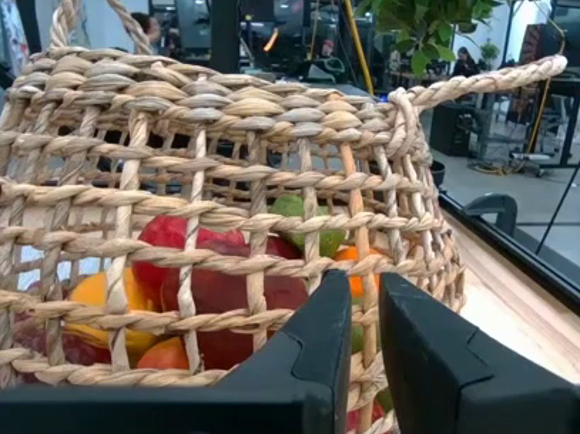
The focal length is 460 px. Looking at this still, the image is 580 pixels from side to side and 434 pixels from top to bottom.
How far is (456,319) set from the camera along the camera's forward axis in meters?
0.08

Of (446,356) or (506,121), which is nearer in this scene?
(446,356)

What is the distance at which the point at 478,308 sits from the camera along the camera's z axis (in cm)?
46.5

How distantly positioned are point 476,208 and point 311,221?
1.906 feet

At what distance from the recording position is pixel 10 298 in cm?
17.5

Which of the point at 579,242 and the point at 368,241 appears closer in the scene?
the point at 368,241

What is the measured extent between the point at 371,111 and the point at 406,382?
17.1 centimetres

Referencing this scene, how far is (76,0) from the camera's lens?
31.1 centimetres

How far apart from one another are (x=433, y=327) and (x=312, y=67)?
59.81 inches

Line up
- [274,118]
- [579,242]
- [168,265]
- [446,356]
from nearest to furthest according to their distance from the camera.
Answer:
[446,356] < [168,265] < [274,118] < [579,242]

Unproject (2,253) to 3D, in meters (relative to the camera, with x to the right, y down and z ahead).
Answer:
(-0.107, 0.014, 0.182)

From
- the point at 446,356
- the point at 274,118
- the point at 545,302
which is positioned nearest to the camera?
the point at 446,356

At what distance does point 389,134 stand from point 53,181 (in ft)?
0.50

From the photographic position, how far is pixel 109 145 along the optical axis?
0.19 metres

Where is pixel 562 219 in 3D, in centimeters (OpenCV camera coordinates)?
(214.7, 2.3, 346.5)

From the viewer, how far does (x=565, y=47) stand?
467.1 centimetres

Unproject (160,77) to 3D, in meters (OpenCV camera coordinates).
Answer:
(-0.056, -0.061, 0.205)

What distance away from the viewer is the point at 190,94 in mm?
202

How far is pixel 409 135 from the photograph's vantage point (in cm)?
23.5

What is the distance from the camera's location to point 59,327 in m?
0.18

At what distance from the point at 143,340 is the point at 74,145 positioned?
82 mm

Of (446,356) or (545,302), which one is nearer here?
(446,356)

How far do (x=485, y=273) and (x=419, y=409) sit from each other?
1.671 ft
